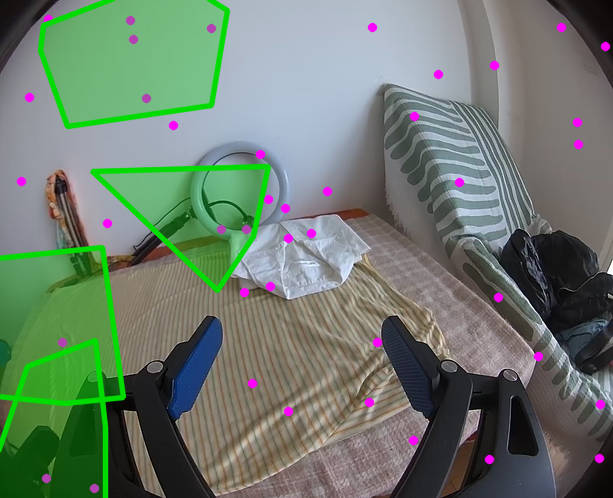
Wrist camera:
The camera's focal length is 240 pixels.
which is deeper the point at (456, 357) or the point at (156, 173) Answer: The point at (156, 173).
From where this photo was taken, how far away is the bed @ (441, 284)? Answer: Approx. 391 millimetres.
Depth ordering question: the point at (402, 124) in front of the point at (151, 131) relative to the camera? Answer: No.
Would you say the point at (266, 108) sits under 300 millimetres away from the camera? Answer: No.
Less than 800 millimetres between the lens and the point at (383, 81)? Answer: Yes.
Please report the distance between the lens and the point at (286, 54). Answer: Approx. 414 millimetres.
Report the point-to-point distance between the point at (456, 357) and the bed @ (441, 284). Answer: Approx. 165 millimetres.
